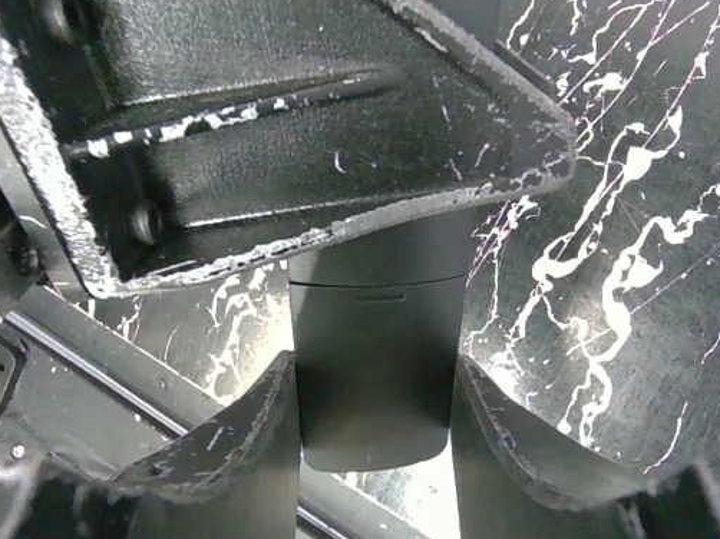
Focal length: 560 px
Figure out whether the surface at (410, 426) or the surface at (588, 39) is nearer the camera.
surface at (410, 426)
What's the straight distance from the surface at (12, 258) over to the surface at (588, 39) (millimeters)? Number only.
324
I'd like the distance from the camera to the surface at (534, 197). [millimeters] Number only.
325
